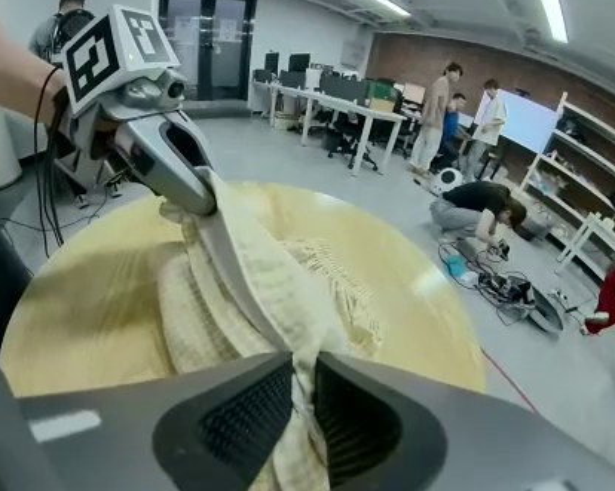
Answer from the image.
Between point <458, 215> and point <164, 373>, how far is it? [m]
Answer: ~1.922 m
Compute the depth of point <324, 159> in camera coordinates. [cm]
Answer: ~288.1 cm
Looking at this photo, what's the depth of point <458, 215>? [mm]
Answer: ~1539 mm
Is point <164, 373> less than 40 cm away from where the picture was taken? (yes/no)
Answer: yes
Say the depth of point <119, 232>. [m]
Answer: ~0.292 m
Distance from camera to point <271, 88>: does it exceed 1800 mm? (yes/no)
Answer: yes
